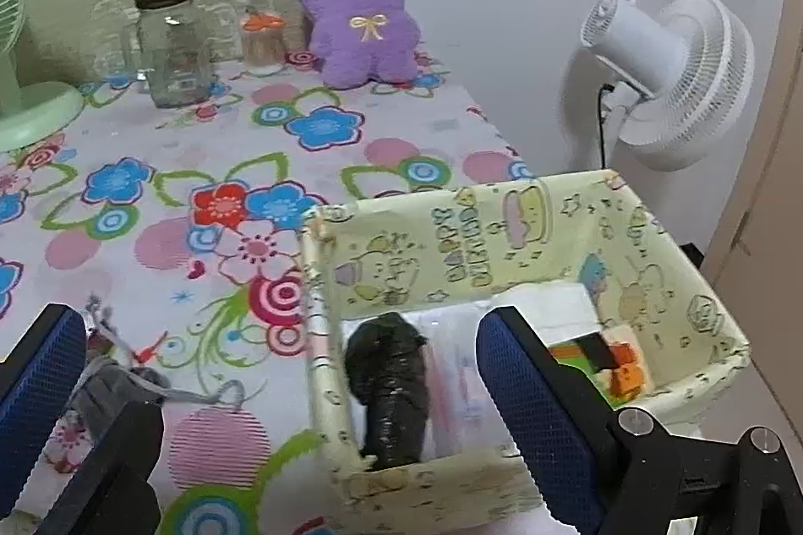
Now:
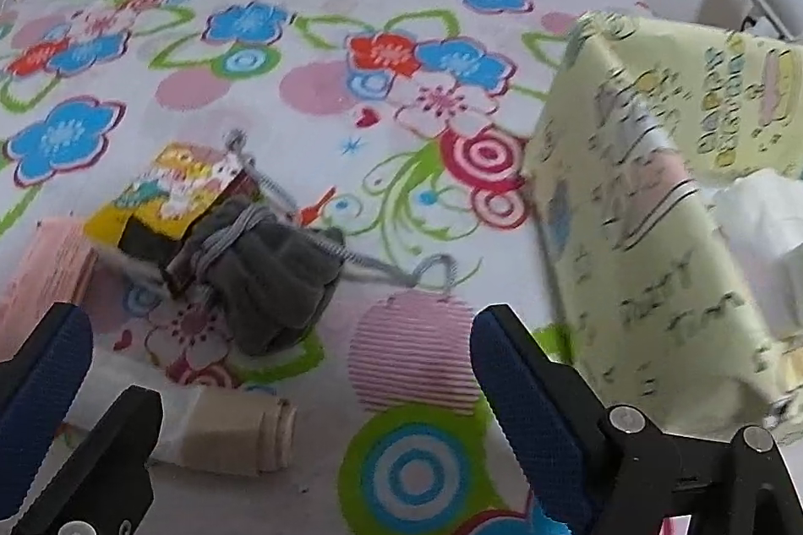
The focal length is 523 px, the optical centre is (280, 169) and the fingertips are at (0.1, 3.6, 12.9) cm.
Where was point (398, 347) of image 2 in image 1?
[201, 446]
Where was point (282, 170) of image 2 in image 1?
[131, 319]
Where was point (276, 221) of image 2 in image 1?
[116, 366]
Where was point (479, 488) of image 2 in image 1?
out of view
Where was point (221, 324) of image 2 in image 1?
[87, 435]
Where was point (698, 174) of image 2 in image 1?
[452, 300]
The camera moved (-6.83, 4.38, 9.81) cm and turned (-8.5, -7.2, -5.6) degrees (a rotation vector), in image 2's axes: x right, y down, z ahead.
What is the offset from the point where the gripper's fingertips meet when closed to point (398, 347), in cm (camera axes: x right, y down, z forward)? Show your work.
Same point in image 1: (201, 446)
Lens distortion: too large to triangulate
Depth by eye ≈ 18.8 cm
Right of the camera ≈ 4.5 cm
Down from the camera ≈ 6.8 cm
From the fingertips = (right, down, depth) − fingertips = (4.5, 6.8, 18.8) − (0.1, 3.6, 12.9) = (4.4, 3.2, 5.9) cm
If I closed now, would that point be between the fingertips? no
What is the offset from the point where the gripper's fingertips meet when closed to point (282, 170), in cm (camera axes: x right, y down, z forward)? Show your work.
Same point in image 1: (131, 319)
Lens distortion: too large to triangulate
Depth by eye ≈ 27.3 cm
Right of the camera = (x − centre x) × depth ÷ focal length = (282 − 280) × 27.3 ÷ 523 = 0.1 cm
Down from the camera = (y − centre y) × depth ÷ focal length = (170 − 169) × 27.3 ÷ 523 = 0.1 cm
From the fingertips = (right, down, depth) − fingertips = (0.1, 0.1, 27.3) − (0.1, 3.6, 12.9) = (0.0, -3.5, 14.4) cm
If I closed now, would that point be between the fingertips? no
